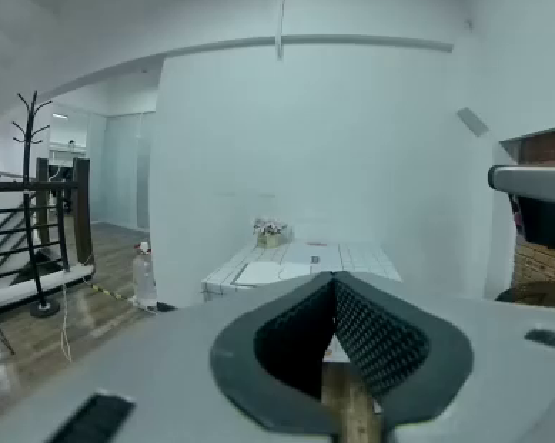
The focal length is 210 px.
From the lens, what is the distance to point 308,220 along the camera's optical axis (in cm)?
139.0

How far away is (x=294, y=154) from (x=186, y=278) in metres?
1.290

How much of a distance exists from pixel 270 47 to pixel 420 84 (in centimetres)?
108.6

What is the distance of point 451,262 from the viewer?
1.193 m

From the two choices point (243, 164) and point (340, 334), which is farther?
point (243, 164)

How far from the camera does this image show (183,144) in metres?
1.538

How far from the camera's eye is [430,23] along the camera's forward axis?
80.7cm

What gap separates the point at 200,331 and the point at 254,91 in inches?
60.71

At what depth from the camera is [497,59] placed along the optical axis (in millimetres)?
599

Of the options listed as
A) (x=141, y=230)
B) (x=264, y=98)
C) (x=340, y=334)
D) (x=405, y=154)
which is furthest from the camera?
(x=141, y=230)

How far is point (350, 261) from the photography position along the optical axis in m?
1.087

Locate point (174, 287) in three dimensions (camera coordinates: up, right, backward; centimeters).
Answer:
(-56.1, -85.3, -182.0)

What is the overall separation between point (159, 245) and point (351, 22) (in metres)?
2.224

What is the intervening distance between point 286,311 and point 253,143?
142.7cm

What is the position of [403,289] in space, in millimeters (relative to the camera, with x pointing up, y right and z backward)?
(-33, 53, -85)

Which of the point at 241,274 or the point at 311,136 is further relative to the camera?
the point at 311,136

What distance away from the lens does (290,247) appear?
1.336 meters

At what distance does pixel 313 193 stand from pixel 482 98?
53.17 inches

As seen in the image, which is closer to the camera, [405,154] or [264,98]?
[405,154]

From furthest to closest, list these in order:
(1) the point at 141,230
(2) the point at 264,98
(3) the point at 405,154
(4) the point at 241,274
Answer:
(1) the point at 141,230, (2) the point at 264,98, (3) the point at 405,154, (4) the point at 241,274

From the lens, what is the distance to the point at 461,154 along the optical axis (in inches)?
40.48

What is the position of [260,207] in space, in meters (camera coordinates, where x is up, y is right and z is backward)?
(0.093, -0.115, -1.462)

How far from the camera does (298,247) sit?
1.328m
